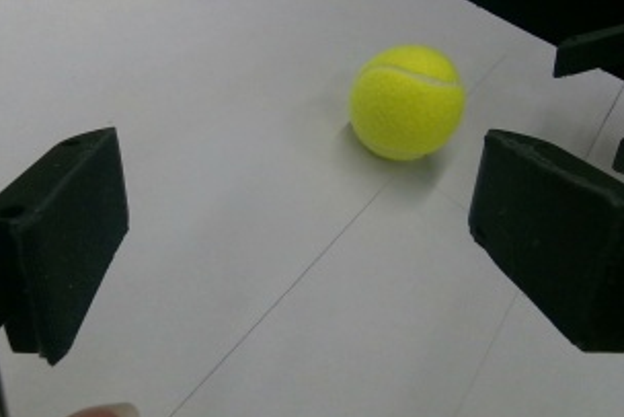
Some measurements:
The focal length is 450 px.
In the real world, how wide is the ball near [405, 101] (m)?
Approximately 0.063 m.
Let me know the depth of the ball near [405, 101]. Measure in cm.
Around 23.9 cm.
